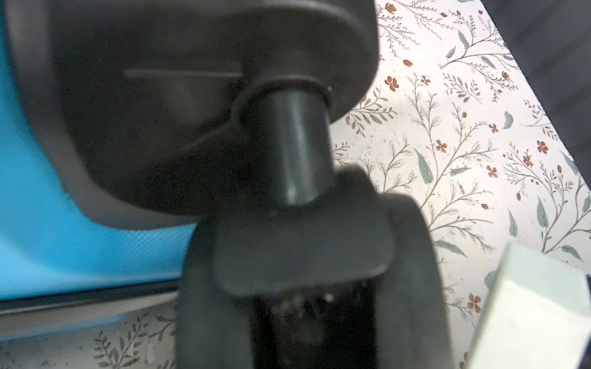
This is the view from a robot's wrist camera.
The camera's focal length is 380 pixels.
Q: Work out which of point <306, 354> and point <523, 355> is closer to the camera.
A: Closer: point <306, 354>
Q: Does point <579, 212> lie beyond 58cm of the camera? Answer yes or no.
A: no
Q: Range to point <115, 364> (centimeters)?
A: 24.3cm.
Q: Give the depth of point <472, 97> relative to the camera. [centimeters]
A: 41.8cm from the camera.
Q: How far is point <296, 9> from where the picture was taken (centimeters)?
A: It's roughly 5.9cm from the lens.
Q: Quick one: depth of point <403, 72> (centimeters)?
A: 39.8cm or so.
